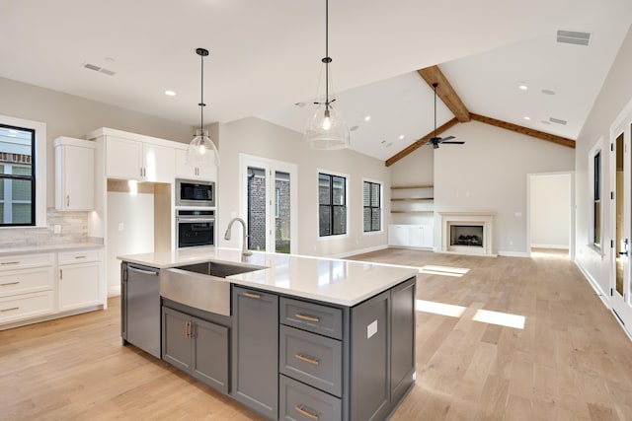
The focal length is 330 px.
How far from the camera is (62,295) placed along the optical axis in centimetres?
388

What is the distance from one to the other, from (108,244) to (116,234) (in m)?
0.18

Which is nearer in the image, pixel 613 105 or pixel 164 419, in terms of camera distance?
pixel 164 419

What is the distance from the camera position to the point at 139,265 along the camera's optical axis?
2842mm

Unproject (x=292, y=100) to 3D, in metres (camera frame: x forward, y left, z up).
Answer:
(4.81, 0.34, 1.62)

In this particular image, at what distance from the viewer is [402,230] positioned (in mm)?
11086

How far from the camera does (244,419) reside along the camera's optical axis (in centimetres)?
201

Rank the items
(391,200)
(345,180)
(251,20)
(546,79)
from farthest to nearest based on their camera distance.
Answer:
1. (391,200)
2. (345,180)
3. (546,79)
4. (251,20)

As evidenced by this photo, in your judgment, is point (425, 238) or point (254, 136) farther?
point (425, 238)

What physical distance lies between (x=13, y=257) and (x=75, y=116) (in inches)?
78.7

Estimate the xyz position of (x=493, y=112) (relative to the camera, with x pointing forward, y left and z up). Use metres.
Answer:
(8.47, -4.58, 2.53)

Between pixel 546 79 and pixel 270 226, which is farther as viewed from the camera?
pixel 270 226

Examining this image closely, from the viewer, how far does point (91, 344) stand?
10.3 ft

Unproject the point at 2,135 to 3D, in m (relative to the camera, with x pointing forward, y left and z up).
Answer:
(3.89, 3.73, 0.89)

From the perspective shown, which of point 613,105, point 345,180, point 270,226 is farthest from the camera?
point 345,180

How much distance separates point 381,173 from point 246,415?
958 cm

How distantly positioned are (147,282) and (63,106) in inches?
125

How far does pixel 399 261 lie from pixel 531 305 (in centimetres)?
386

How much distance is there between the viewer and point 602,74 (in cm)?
436

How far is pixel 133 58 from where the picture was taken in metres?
3.43

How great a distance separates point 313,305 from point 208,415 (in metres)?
1.07

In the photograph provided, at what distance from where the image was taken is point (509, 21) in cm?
285

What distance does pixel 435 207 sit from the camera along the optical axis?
10.2 meters
